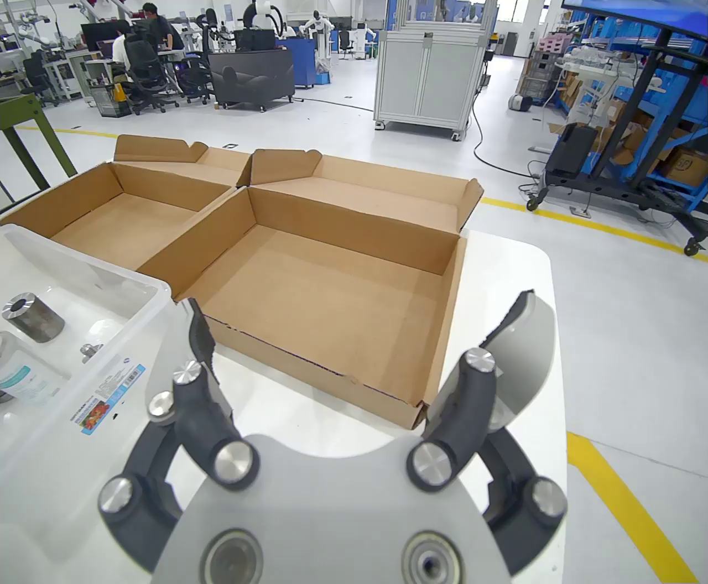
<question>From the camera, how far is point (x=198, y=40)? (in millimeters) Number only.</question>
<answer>3764</answer>
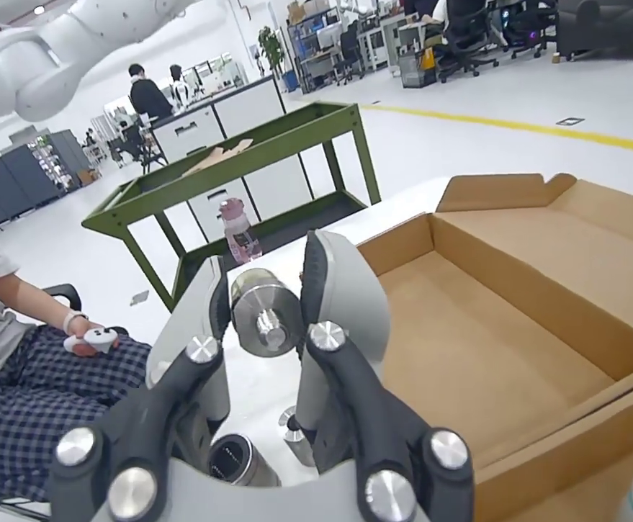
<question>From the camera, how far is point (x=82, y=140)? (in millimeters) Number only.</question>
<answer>5293</answer>
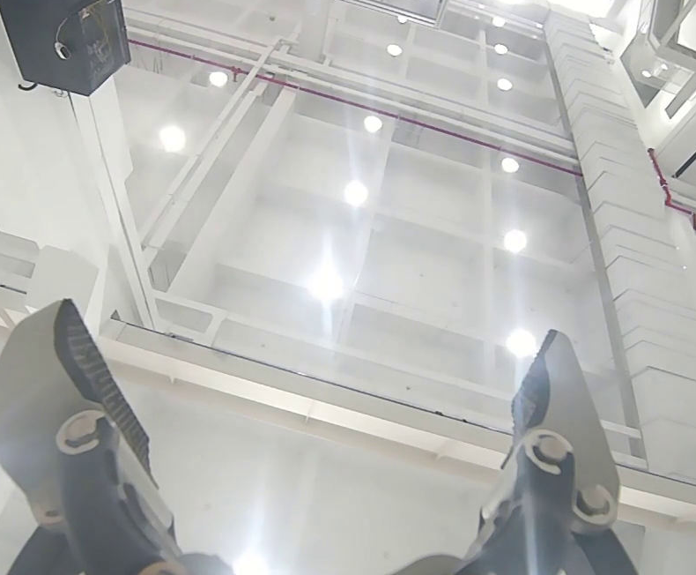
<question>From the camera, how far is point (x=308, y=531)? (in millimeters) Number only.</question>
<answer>2613</answer>
